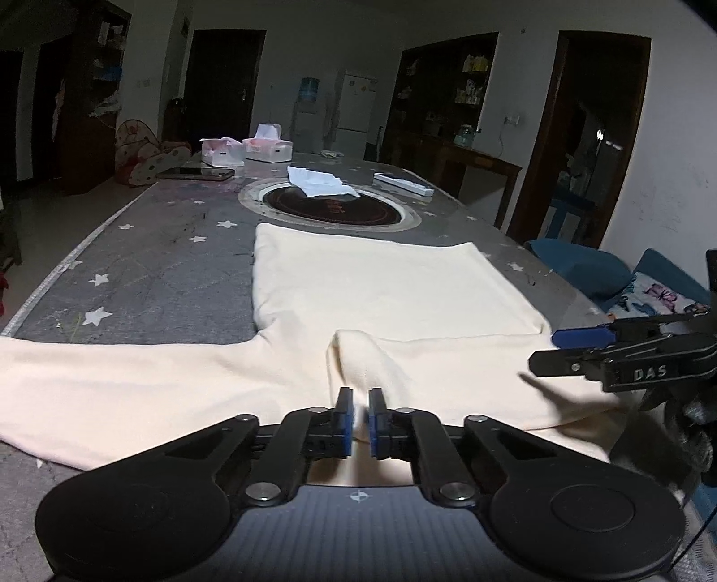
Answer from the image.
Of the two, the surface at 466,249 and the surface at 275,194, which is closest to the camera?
surface at 466,249
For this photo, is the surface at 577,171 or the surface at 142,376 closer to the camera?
surface at 142,376
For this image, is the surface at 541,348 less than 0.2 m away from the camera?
no
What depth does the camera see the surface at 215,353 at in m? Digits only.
0.185
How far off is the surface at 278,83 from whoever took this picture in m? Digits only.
3.765
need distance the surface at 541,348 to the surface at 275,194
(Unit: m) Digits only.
0.483
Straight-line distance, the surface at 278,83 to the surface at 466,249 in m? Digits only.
4.795
